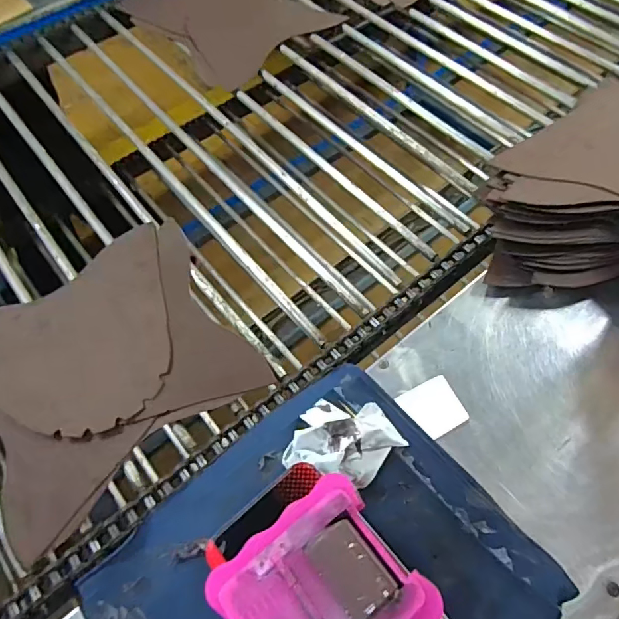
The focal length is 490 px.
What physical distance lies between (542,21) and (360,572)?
91.8cm

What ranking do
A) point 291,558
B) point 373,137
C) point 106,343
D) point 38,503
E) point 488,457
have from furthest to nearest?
point 373,137, point 106,343, point 38,503, point 488,457, point 291,558

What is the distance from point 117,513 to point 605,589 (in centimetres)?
43.3

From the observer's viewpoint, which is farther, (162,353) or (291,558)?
(162,353)

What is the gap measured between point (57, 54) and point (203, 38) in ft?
0.793

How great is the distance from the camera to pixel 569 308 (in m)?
0.496

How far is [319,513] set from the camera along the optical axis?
1.015ft

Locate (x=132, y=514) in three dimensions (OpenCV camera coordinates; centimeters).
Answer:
(-16.2, 19.2, 47.6)

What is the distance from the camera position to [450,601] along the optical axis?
0.379m

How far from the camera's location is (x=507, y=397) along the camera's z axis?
0.460m

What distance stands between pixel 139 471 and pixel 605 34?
3.039 ft

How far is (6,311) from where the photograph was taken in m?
0.590

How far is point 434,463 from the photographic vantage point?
439 millimetres

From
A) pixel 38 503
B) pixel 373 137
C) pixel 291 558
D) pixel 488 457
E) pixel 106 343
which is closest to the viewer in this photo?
pixel 291 558

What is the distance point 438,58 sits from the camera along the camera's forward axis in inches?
30.01

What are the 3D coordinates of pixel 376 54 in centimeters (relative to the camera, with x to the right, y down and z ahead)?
(11.2, -41.5, 79.4)

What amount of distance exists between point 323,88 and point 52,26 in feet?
1.664

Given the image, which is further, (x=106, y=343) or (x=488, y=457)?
(x=106, y=343)

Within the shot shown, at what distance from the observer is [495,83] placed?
730mm

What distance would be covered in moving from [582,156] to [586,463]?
32.7cm

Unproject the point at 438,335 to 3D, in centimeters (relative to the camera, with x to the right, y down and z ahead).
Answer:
(13.9, 2.7, 50.7)

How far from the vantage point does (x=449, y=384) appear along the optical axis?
475 millimetres
